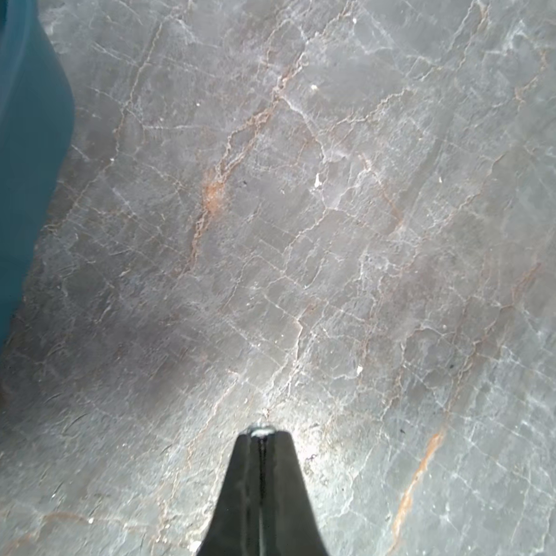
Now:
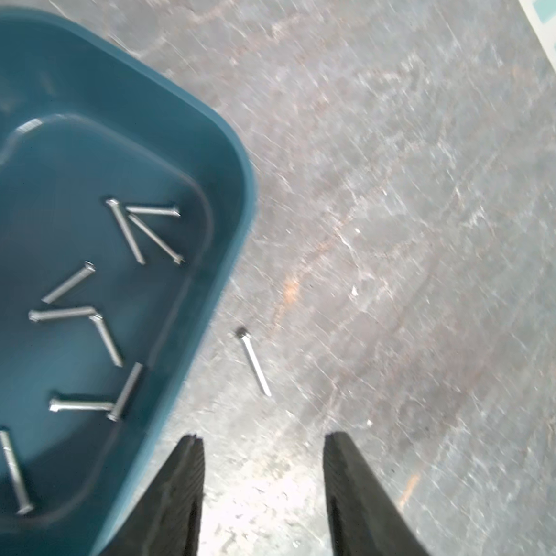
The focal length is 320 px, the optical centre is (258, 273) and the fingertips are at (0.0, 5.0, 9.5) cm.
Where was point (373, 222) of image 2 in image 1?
[338, 69]
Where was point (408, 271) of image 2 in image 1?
[404, 139]
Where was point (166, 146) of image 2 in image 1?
out of view
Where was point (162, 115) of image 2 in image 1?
out of view
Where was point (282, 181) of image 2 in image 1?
[179, 26]
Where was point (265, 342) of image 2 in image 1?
[182, 277]
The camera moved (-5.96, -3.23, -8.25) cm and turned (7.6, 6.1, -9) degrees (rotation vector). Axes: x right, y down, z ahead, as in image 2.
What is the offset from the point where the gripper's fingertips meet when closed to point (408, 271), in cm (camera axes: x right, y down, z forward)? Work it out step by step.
In image 1: (404, 139)
Lens distortion: small, but non-square pixels can throw off triangulation
Estimated depth ≈ 27.7 cm
Right of the camera = (x - centre x) × depth / focal length = (408 - 258) × 27.7 / 320 = 13.0 cm
Down from the camera = (y - centre y) × depth / focal length = (271 - 273) × 27.7 / 320 = -0.2 cm
Offset = (right, down, depth) - fingertips = (13.0, -0.2, 27.7) - (0.0, 5.0, 9.5) = (13.0, -5.2, 18.2) cm
If I closed now, would that point be between the fingertips? no
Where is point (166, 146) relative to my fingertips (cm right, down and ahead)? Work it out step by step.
In image 1: out of view, so can't triangulate
Estimated depth ≈ 20.5 cm
Right of the camera ≈ -5.9 cm
Down from the camera ≈ -7.6 cm
Offset = (right, down, depth) - fingertips = (-5.9, -7.6, 20.5) - (0.0, 5.0, 9.5) = (-5.9, -12.6, 11.0) cm
If I closed now, would that point be between the fingertips? no
